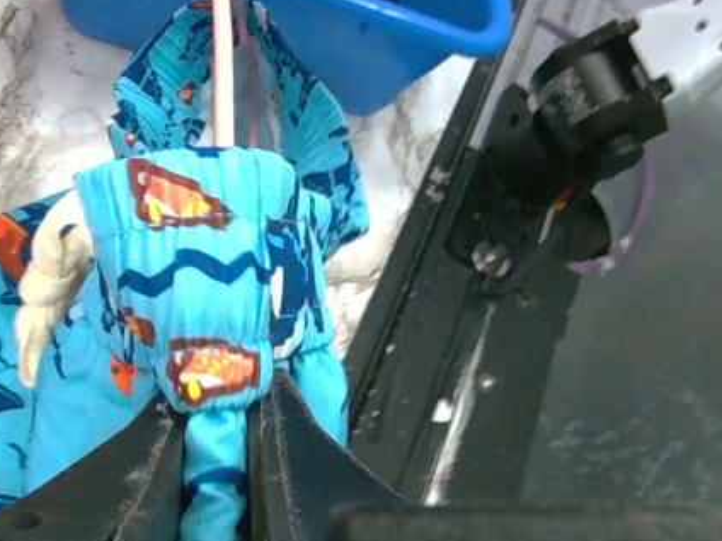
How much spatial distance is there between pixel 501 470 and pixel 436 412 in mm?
58

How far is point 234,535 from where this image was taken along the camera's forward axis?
100 mm

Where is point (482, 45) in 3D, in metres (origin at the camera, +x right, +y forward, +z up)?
(0.074, 0.476, 0.141)

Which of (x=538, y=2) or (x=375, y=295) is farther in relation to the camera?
(x=538, y=2)

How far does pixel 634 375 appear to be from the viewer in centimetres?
59.9

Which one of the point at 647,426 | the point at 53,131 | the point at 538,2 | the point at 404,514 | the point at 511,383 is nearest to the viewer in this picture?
the point at 404,514

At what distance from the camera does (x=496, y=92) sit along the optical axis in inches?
26.09

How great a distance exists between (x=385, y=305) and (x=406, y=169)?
121 mm

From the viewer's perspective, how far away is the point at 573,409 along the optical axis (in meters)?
0.556

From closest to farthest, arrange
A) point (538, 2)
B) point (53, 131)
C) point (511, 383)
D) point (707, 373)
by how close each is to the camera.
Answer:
point (53, 131)
point (511, 383)
point (707, 373)
point (538, 2)

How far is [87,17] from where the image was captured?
473 millimetres

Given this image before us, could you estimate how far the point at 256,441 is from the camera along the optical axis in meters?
0.103

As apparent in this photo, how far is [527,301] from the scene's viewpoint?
576 mm

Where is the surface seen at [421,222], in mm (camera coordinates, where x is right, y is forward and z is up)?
(43, 566, 36)

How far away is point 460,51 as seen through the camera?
1.552 ft

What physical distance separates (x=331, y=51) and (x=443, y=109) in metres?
0.162

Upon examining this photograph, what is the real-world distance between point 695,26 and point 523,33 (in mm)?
247

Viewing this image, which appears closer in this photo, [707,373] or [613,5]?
[707,373]

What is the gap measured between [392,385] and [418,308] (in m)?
0.063

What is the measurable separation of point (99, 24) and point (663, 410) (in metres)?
0.504

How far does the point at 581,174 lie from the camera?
0.539 m

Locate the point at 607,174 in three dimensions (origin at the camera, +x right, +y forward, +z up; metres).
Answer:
(0.167, 0.536, 0.066)

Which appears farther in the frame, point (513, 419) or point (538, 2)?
point (538, 2)
